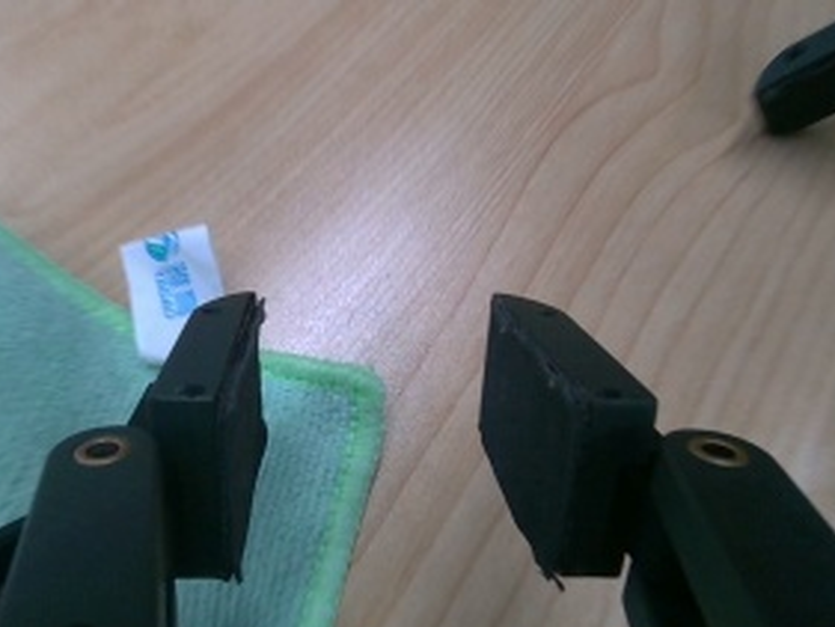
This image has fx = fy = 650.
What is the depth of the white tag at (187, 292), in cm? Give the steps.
Physical span ≈ 2.1 cm
Edges: (132, 304), (222, 285)
Span in the image = √((222 - 132)² + (304 - 285)²) = 92 px
Distance = focal length × physical span / span in the image = 650 × 2.1 / 92 = 14.8 cm
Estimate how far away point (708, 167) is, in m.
0.166
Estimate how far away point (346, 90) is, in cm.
17.2
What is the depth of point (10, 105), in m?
0.168
